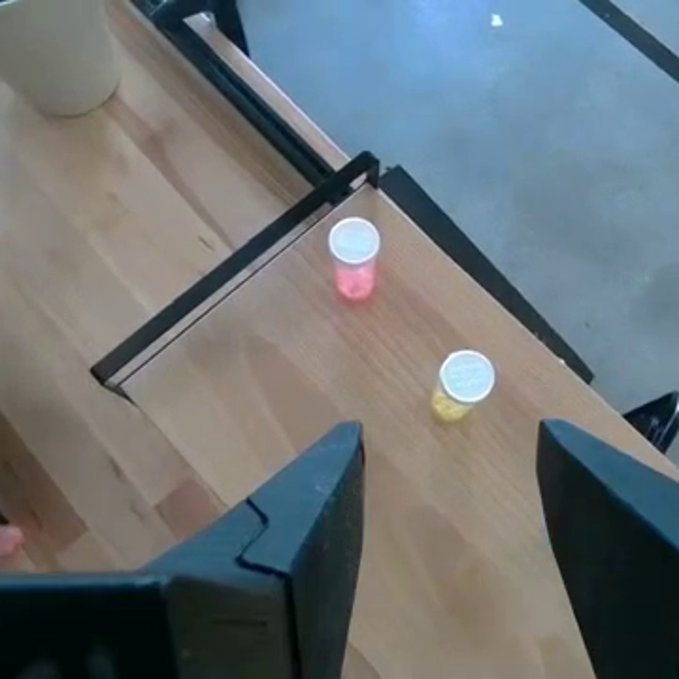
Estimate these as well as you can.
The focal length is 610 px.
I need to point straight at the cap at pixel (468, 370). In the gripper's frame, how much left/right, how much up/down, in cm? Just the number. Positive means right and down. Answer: [2.1, 6.4]
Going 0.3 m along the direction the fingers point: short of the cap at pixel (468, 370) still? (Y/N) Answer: N
